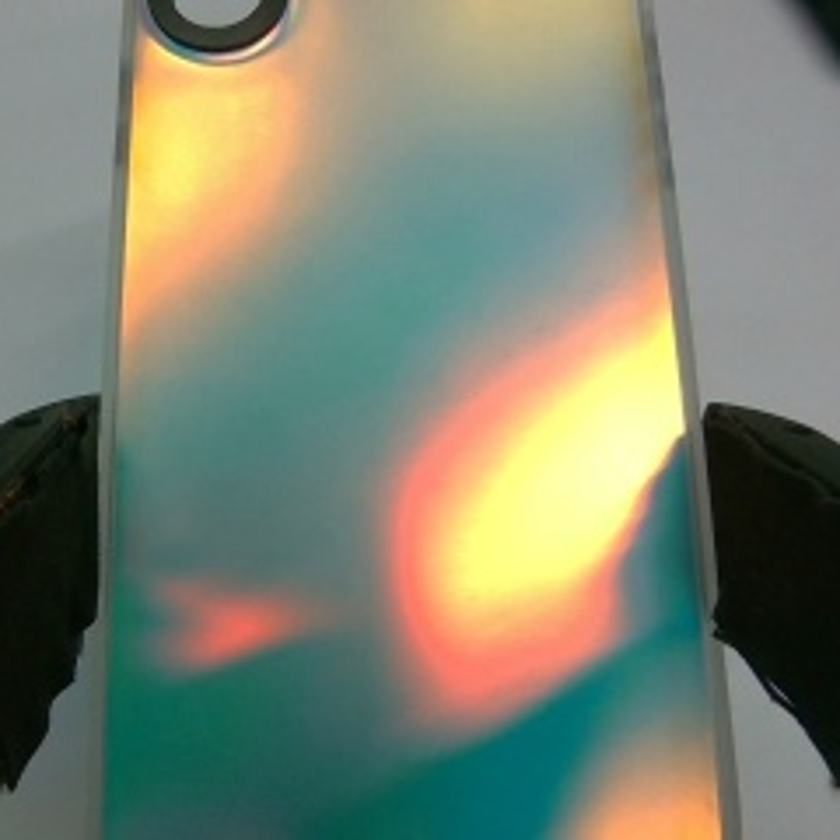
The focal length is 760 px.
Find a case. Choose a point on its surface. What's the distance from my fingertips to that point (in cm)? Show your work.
Where the fingertips would meet: pixel (394, 471), depth ≈ 11.4 cm
Case: pixel (400, 435), depth ≈ 8.1 cm
Ahead = object depth - fingertip depth = 8.1 - 11.4 = -3.3 cm
Right of the fingertips ≈ -0.2 cm
Down from the fingertips ≈ -0.6 cm
Total distance = √(ahead² + right² + down²) = √((-3.3)² + (-0.2)² + (-0.6)²) = 3.4 cm
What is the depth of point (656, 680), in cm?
8.0
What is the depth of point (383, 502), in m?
0.080
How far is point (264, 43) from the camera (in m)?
0.087
